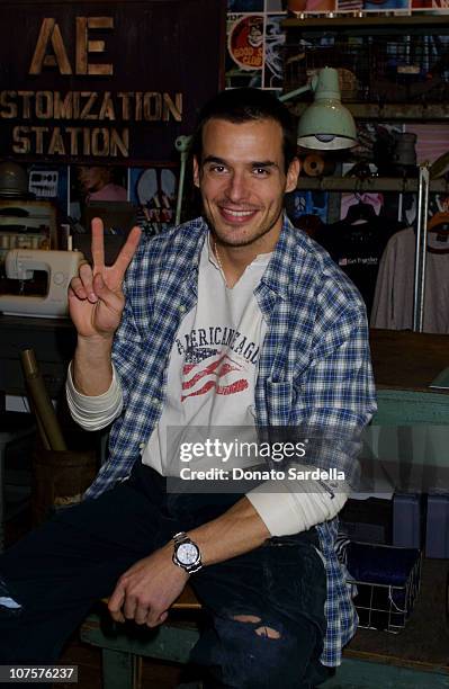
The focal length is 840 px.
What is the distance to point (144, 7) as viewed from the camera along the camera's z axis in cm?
505

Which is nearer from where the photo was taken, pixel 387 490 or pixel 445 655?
pixel 445 655

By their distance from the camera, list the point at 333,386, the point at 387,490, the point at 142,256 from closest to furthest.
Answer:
the point at 333,386, the point at 142,256, the point at 387,490

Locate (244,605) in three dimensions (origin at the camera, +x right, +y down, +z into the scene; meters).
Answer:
(0.04, 0.52, 1.68)

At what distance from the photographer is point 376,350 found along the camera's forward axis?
2977 mm

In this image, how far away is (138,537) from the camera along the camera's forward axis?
1.95 meters

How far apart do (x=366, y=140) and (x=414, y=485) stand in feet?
6.53

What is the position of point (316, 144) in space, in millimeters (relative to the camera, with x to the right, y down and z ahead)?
(392, -848, 3555)

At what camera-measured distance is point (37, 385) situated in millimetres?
3381

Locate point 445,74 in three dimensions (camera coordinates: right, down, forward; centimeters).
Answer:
(123, -151, 468)

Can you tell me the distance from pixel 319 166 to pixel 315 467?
123 inches

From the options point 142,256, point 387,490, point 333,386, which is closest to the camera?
point 333,386

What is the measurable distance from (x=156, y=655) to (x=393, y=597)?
660 millimetres

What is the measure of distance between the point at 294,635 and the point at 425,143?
3785mm

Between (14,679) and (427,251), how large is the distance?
3450 mm

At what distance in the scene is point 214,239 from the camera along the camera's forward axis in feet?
7.06

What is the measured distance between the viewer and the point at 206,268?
216cm

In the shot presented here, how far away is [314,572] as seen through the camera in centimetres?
179

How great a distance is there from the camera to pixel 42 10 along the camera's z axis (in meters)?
5.20

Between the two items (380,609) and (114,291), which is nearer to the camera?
(114,291)

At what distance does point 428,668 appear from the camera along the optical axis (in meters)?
2.09

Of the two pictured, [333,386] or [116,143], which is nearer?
[333,386]

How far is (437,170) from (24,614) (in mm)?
2704
